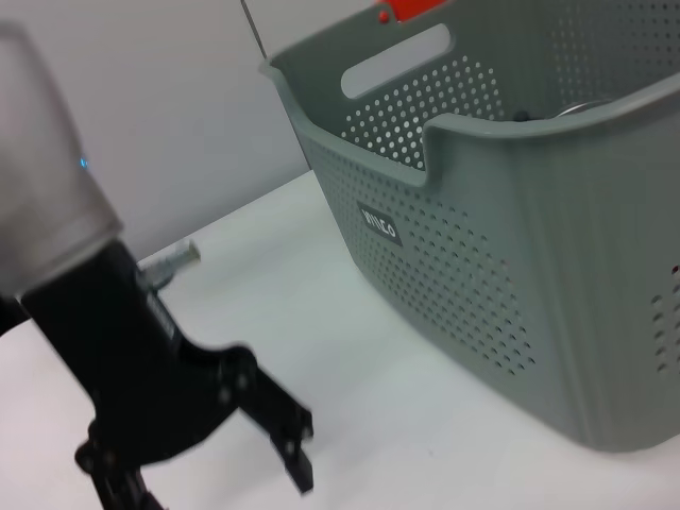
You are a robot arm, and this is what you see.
Looking through the camera, the surface at (397, 94) is about 57.0 cm away.
Of the surface at (274, 171) and the surface at (72, 242), the one farther from the camera is the surface at (274, 171).
Taking depth into account, the surface at (623, 167) and the surface at (72, 242) are 22.2 cm apart.
The surface at (284, 334) is at a depth of 52.3 cm.
Comparing the surface at (477, 84) and the surface at (126, 224), the smaller distance from the camera belongs to the surface at (477, 84).
